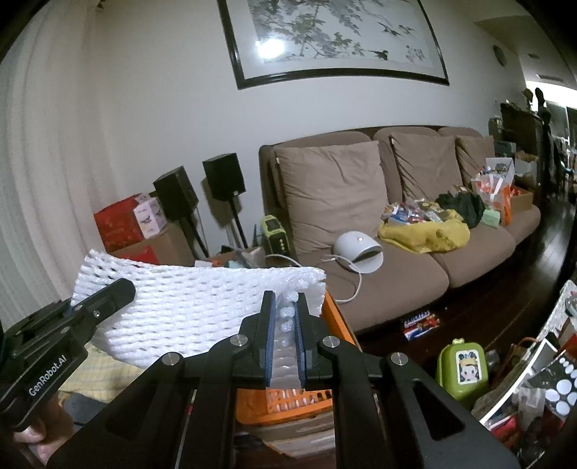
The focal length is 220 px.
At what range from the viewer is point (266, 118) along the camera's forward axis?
1.122 metres

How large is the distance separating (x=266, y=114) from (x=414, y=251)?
1.038m

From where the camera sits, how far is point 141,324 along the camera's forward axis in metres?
0.118

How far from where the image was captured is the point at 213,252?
1394 millimetres

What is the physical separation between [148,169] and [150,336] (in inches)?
51.76

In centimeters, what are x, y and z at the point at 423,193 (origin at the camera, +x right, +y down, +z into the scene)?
(78.0, -25.4, 103.1)

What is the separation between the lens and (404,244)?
2.778 ft

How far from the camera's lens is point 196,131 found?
108.7cm

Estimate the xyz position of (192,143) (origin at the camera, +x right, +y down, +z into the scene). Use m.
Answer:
(-0.515, -0.544, 1.109)

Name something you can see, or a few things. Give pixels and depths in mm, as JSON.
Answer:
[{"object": "orange basket", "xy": [289, 404], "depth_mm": 352}]

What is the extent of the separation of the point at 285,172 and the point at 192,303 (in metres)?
0.961

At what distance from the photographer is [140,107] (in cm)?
93.4

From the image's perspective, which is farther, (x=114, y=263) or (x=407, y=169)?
(x=407, y=169)

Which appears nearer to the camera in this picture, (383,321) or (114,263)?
(114,263)

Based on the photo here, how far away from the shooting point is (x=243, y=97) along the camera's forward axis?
1.054 m

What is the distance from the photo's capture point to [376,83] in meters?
1.090

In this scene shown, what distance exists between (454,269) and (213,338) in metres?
0.920

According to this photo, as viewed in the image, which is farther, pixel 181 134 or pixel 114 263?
pixel 181 134
